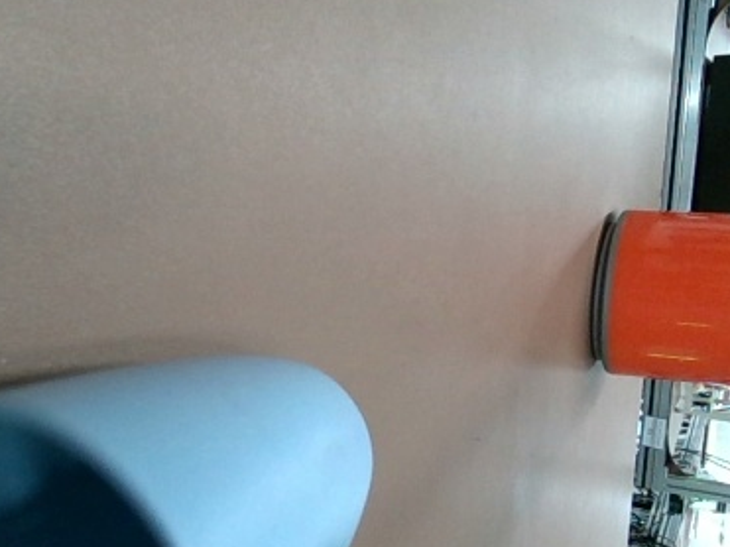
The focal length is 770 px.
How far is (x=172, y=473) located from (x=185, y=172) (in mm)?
107

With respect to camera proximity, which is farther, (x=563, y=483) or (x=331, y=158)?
(x=563, y=483)

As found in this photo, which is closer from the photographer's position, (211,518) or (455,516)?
(211,518)

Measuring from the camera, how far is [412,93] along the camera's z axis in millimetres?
343

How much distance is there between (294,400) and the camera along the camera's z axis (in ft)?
0.599

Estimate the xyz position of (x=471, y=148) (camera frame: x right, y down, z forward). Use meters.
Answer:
(0.056, -0.065, 0.417)

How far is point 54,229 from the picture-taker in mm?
171

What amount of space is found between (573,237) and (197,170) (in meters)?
0.505

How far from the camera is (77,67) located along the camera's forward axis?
176 mm

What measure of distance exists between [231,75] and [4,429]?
0.404 feet

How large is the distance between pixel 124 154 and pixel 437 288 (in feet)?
0.726

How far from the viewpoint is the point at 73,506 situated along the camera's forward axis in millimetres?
164

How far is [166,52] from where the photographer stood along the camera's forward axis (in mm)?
202

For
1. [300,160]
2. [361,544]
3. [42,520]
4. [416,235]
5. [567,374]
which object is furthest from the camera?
[567,374]

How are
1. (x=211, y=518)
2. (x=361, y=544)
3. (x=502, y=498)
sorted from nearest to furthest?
(x=211, y=518)
(x=361, y=544)
(x=502, y=498)

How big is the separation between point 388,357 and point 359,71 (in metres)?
0.121

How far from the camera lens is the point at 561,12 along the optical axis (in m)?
0.568

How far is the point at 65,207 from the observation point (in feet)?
0.570

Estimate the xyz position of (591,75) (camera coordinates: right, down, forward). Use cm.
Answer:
(19.2, -16.7, 67.6)

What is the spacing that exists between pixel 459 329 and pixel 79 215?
0.890 feet

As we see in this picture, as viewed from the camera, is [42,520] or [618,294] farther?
[618,294]

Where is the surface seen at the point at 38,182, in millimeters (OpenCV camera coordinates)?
(-71, -20, 167)

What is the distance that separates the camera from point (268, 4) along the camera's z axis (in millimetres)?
243
